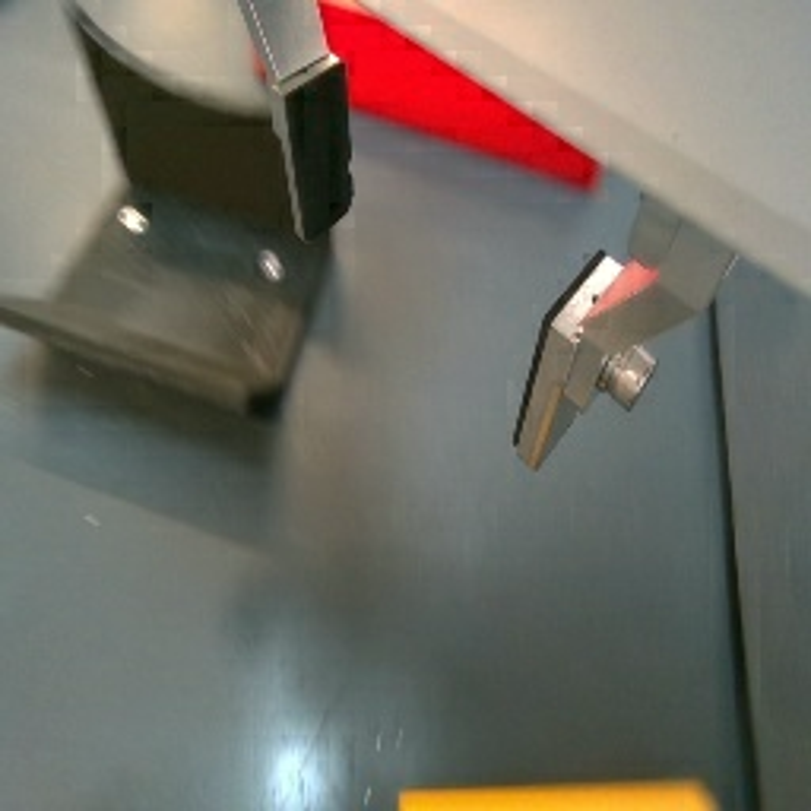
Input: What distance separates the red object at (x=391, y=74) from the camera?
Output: 0.303 m.
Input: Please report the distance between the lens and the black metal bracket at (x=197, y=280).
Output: 0.245 m.
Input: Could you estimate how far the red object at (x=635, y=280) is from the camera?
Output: 0.095 m.
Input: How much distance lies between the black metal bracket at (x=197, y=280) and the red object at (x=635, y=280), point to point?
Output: 0.211 m.
